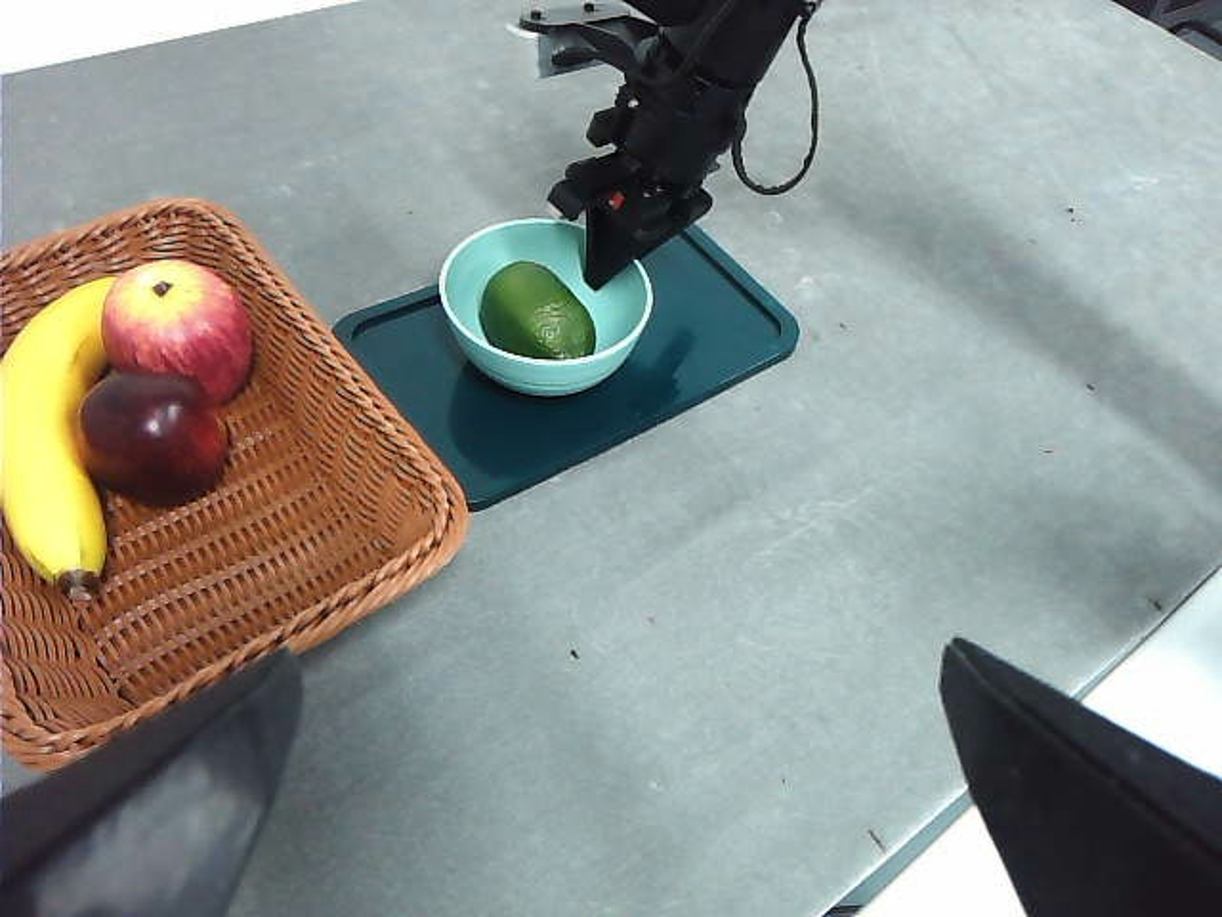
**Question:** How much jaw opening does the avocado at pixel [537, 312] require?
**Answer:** 0.062 meters

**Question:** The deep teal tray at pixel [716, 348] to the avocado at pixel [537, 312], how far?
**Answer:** 0.126 meters

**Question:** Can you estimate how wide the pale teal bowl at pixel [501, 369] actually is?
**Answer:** 0.121 meters

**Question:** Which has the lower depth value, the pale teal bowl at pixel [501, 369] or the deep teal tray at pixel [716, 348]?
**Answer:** the pale teal bowl

